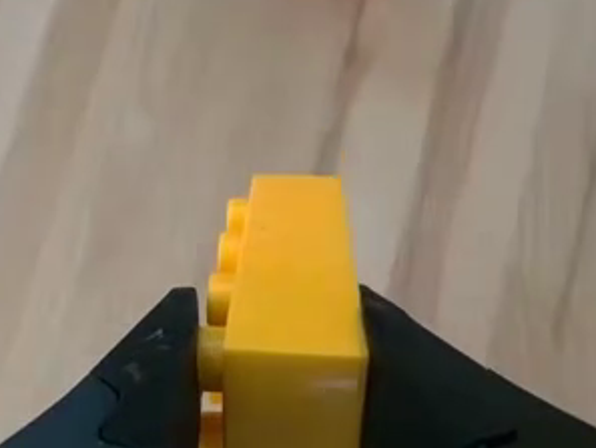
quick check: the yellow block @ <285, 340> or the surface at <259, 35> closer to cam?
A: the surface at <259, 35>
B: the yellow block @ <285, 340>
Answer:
B
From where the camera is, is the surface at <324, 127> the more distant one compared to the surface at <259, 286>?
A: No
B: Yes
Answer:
B
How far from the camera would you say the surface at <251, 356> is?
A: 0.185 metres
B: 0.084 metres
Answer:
B
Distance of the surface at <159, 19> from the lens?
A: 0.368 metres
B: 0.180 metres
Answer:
A
